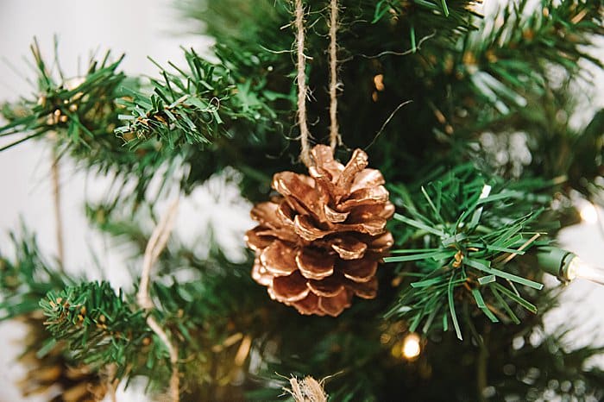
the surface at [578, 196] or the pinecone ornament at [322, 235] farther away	surface at [578, 196]
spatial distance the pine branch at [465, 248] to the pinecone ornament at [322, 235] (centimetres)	5.1
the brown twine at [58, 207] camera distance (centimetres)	44.7
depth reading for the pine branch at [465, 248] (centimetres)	30.0
